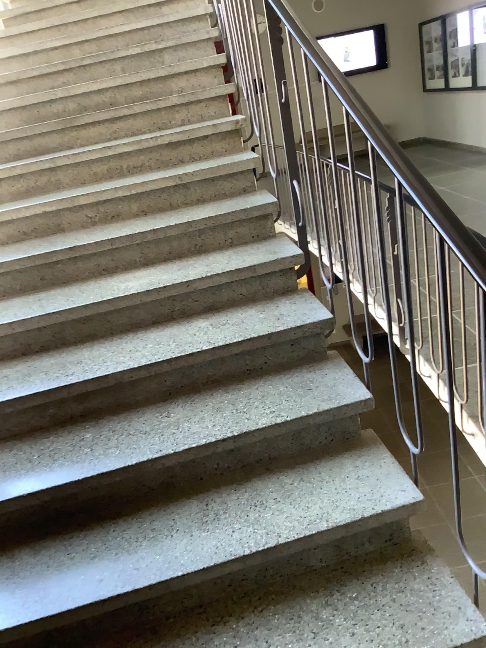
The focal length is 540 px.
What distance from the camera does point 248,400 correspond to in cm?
178

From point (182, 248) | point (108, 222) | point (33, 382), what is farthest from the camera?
point (108, 222)

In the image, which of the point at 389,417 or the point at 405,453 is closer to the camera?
the point at 405,453

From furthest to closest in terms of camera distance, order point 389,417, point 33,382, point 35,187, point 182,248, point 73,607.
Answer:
point 35,187, point 182,248, point 33,382, point 389,417, point 73,607

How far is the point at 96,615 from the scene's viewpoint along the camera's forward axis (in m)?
1.42

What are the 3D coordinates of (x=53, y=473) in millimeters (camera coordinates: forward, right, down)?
(1599, -558, 463)

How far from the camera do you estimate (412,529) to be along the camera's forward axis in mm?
1542

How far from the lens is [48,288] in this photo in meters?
2.30

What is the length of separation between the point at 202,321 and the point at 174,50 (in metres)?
2.06

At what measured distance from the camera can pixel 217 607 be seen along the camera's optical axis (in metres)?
1.44

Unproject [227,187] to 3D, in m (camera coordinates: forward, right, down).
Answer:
(2.56, -0.07, -0.62)

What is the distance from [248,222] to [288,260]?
0.31 m

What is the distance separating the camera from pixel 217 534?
4.83ft

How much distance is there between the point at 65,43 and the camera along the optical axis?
3.58 meters

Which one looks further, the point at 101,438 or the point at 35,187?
the point at 35,187

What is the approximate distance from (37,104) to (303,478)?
2.70 metres

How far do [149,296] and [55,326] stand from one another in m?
0.37

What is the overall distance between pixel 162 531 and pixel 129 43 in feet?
10.2

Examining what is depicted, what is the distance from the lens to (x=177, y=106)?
2.96 metres

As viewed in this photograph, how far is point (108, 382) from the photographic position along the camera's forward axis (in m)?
1.83

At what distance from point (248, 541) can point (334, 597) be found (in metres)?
0.26

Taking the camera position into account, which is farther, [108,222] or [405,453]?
[108,222]

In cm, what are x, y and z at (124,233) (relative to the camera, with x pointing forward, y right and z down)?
(233, -51, -36)
